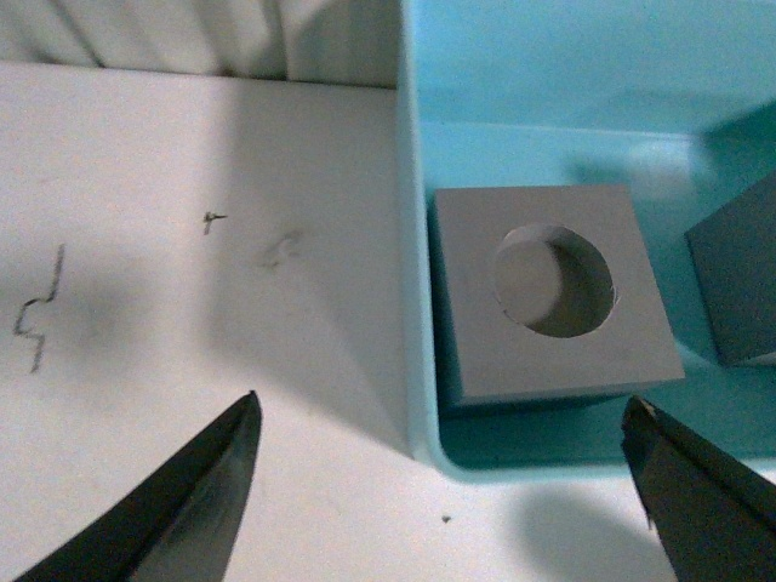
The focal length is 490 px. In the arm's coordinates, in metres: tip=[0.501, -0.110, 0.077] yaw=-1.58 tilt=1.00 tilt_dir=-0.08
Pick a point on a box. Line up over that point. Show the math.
Box: at (734, 243)
Where the gripper would land: (364, 482)
Error right in the image ≈ 0.200 m
Error up in the image ≈ 0.127 m
Image right, in the arm's axes = (cos(yaw), sin(yaw)) = (cos(-1.58), sin(-1.58)) = (-0.009, -1.000)
Image up, in the arm's axes = (-sin(yaw), cos(yaw)) = (1.000, -0.009)
Move = error right × image right + error up × image up = 0.200 × (-0.009, -1.000) + 0.127 × (1.000, -0.009) = (0.125, -0.201) m
New position = tip + move = (0.501, -0.110) + (0.125, -0.201) = (0.626, -0.311) m
Distance to move = √(0.125² + (-0.201)²) = 0.237 m
Lined up to begin with (within 0.02 m)? 0.237 ≥ 0.02, so no
